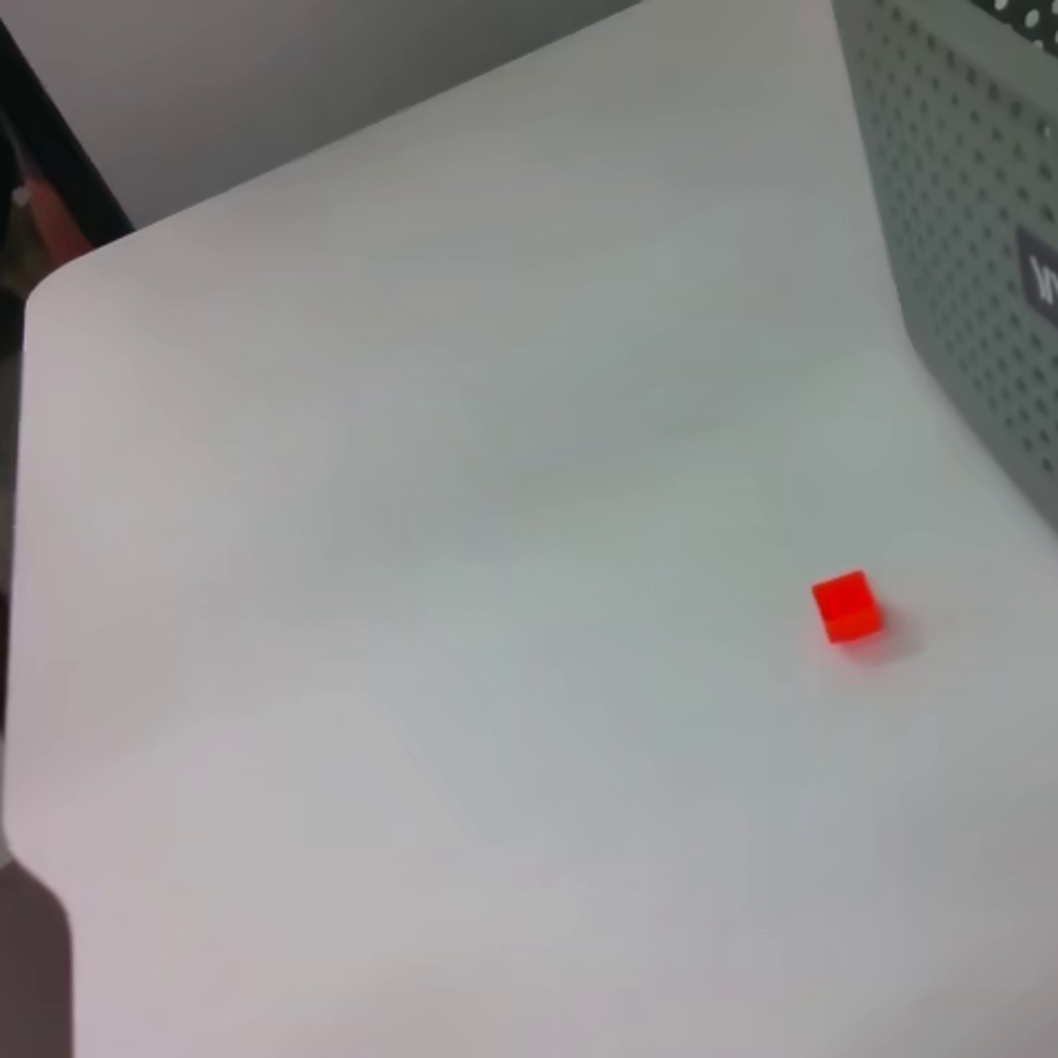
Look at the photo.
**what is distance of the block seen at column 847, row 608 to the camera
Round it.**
It's about 38cm away.

